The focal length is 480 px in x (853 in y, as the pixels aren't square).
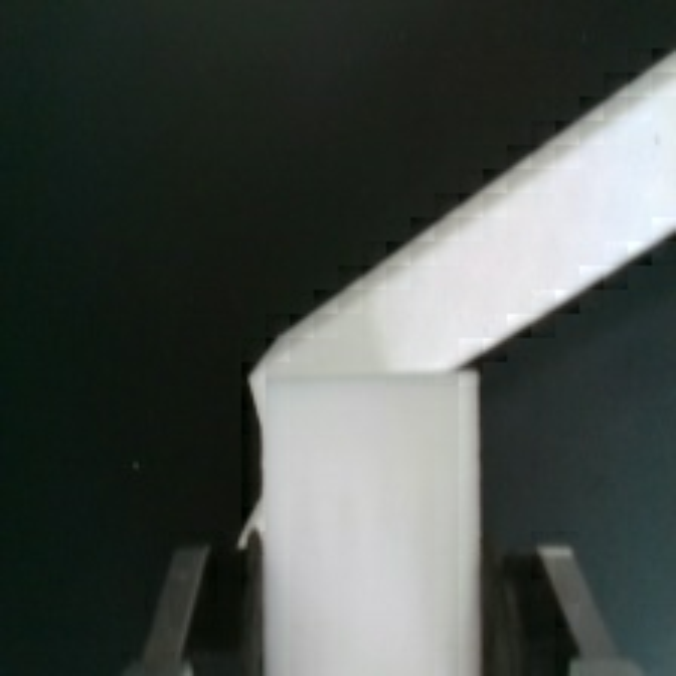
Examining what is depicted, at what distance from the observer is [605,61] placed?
144 millimetres

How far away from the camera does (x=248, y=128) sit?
0.545 ft

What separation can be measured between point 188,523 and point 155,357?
0.040 metres

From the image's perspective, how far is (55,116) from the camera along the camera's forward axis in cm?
17.8

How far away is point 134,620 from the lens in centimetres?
20.2

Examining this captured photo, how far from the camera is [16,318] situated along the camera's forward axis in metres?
0.193

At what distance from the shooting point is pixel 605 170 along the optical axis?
4.76 inches

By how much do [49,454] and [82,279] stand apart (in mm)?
47

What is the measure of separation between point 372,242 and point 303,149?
0.030 m

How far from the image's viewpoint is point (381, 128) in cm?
15.8

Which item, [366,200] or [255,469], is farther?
[255,469]

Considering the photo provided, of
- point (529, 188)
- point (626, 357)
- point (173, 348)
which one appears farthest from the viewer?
point (173, 348)

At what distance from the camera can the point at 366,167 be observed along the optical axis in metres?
0.161

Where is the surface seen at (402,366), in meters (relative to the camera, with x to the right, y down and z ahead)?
(0.017, 0.006, 0.138)

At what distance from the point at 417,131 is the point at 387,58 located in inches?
0.65

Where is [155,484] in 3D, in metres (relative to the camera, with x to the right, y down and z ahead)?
(-0.075, 0.034, 0.191)

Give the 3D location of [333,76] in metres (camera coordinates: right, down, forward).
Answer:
(-0.003, -0.048, 0.159)

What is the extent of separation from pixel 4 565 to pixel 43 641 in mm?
25

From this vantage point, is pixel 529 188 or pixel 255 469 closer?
pixel 529 188

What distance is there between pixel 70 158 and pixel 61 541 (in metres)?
0.092

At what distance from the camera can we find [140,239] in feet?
0.586

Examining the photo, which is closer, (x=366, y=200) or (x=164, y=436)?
(x=366, y=200)

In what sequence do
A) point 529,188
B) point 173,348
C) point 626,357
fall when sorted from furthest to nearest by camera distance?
point 173,348
point 626,357
point 529,188
